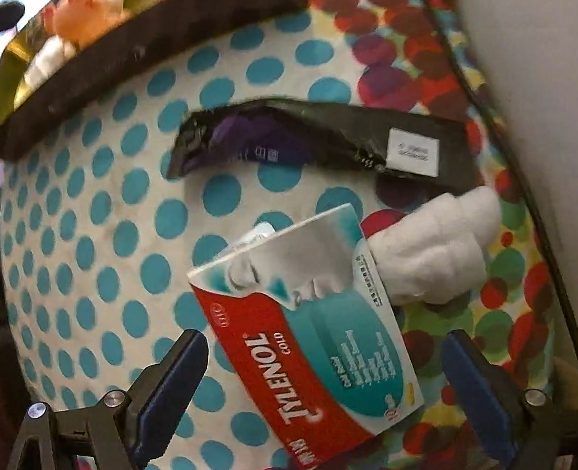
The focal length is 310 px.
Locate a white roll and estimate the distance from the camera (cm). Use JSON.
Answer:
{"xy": [437, 247], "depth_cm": 11.4}

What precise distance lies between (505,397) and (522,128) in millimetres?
153

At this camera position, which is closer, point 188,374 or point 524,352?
point 188,374

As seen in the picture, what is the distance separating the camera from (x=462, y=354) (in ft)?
0.276

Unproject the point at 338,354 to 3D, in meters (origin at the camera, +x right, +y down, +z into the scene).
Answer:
(0.019, 0.048, 0.116)

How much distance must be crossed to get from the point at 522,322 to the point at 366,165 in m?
0.122

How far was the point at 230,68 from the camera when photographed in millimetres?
179

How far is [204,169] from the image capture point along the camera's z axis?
17.5 cm

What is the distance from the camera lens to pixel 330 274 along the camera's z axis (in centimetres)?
11.7

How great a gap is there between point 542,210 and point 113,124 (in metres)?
0.287

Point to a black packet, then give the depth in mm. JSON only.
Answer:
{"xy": [325, 141], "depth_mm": 141}

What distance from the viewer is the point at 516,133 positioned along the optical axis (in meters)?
0.141

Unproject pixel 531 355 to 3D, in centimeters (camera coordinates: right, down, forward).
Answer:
(13.6, 6.8, 12.7)

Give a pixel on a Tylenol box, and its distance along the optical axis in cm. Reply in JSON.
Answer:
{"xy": [310, 349], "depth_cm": 11.5}

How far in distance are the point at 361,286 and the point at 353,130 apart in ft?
0.233

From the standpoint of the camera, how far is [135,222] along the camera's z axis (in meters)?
0.183

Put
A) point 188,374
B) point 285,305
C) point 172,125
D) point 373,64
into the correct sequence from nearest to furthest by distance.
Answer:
point 188,374, point 285,305, point 373,64, point 172,125

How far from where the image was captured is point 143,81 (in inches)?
7.63

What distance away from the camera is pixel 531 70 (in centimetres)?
11.2

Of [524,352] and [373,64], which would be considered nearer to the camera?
[524,352]
